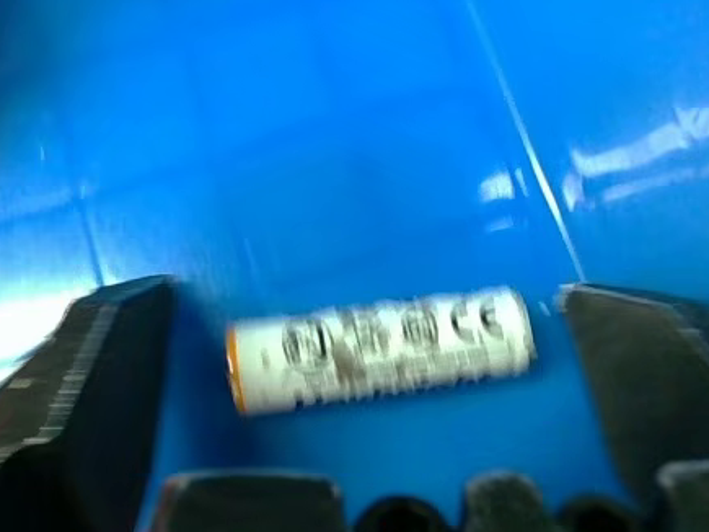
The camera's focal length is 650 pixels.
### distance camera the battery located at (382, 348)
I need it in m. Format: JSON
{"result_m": 0.099}

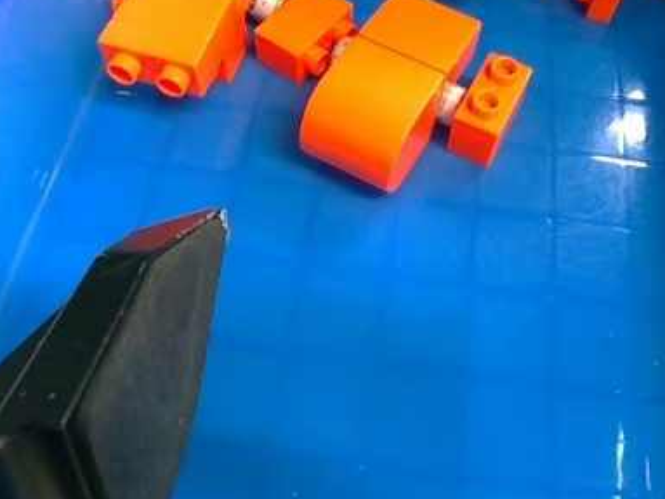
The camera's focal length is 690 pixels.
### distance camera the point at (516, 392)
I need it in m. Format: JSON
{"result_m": 0.177}

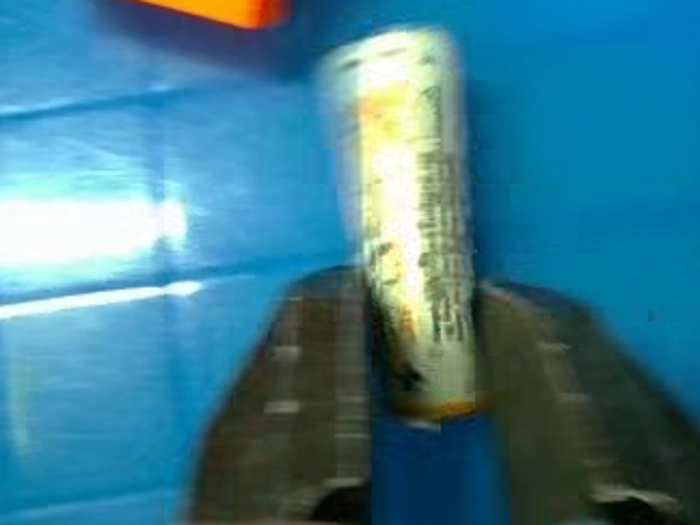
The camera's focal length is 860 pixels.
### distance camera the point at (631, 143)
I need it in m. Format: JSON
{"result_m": 0.114}

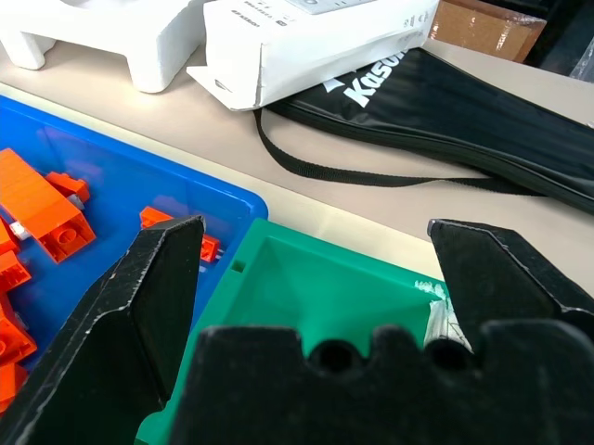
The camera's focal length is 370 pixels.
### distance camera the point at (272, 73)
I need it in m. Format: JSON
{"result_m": 0.289}

